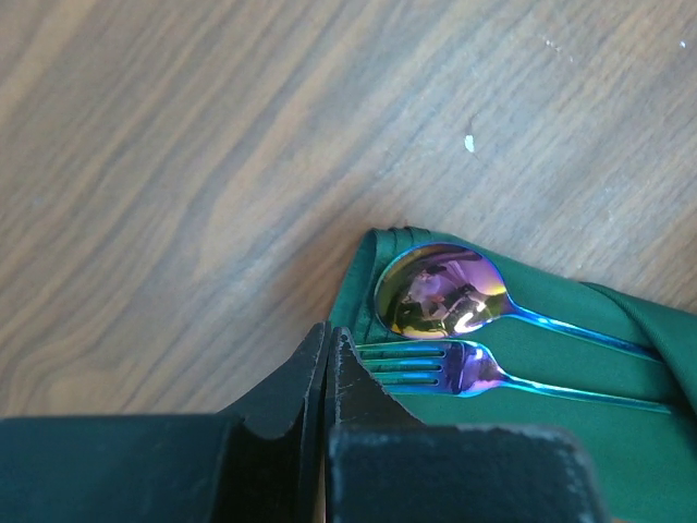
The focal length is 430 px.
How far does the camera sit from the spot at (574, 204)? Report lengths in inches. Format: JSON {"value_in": 6.7}
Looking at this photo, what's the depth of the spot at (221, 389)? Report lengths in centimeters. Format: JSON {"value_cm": 18.1}
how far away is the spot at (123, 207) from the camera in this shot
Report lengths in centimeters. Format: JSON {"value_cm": 17.1}
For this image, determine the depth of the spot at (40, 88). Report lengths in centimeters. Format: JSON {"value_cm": 16.5}
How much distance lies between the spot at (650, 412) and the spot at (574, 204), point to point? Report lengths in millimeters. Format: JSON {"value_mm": 93}
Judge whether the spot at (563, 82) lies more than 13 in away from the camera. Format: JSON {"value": false}
